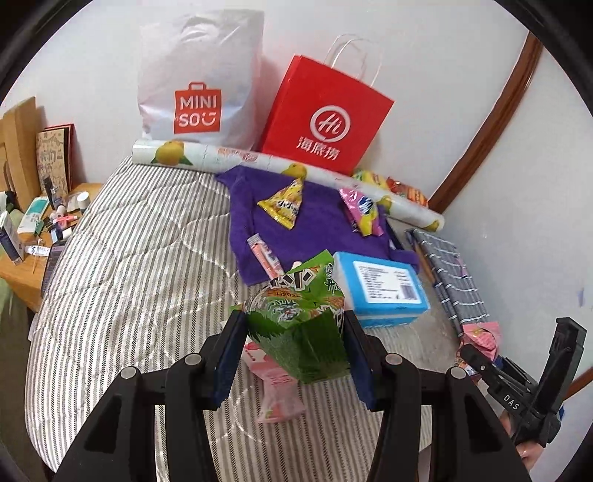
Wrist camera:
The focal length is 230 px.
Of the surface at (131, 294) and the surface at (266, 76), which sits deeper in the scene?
the surface at (266, 76)
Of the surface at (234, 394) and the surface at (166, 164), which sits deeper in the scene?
the surface at (166, 164)
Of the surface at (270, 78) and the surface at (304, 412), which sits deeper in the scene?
the surface at (270, 78)
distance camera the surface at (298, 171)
433 mm
